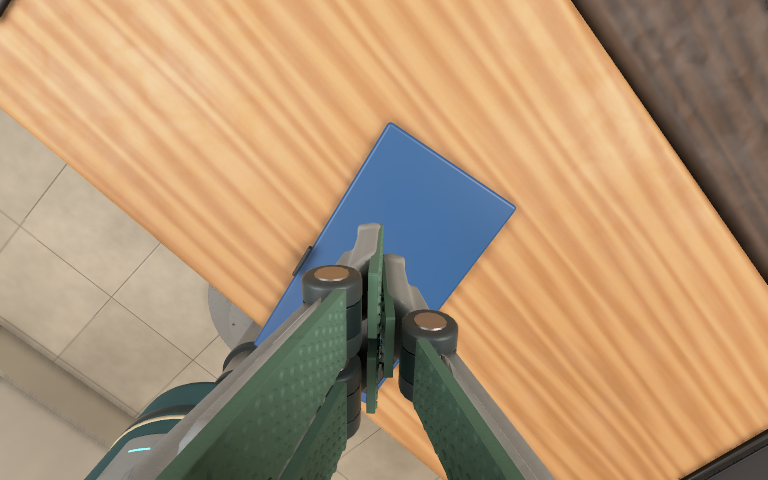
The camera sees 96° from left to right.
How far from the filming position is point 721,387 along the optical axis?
1.342 ft

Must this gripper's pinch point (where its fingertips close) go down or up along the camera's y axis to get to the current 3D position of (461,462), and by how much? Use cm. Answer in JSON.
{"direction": "down", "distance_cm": 2.8}

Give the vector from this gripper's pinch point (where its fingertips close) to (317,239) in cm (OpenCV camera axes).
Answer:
(-6.5, -2.7, 17.8)

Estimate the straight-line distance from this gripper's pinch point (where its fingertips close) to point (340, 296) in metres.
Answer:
0.072

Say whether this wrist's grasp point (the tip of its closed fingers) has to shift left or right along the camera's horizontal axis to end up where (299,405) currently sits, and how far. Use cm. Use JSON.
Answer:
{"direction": "left", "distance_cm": 1.8}

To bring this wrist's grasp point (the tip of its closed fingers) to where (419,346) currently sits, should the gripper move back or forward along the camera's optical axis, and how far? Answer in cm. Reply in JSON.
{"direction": "back", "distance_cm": 6.4}

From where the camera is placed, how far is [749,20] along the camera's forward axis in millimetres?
299

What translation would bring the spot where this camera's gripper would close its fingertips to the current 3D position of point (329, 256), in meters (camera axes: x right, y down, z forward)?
(-0.054, -0.009, 0.181)

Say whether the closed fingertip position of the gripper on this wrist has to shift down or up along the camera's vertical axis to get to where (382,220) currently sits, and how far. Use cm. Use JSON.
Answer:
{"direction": "up", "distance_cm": 4.5}

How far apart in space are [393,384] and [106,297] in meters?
1.256

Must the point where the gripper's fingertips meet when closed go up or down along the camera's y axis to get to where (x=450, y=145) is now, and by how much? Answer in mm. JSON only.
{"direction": "up", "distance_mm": 116}

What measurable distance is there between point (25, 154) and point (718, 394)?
5.533 ft

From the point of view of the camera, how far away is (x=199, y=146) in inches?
13.04

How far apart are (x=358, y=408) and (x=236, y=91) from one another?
0.300m

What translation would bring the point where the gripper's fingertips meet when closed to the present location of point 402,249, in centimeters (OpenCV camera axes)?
(2.0, -1.7, 17.8)

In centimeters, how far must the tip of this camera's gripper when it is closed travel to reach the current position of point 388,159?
18.3

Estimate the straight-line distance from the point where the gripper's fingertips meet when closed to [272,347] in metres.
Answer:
0.099

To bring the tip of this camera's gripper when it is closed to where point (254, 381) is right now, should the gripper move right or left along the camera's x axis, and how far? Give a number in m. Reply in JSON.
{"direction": "left", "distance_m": 0.023}

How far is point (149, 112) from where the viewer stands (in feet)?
1.058

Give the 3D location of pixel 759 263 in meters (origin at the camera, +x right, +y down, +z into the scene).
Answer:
(0.396, 0.025, 0.369)
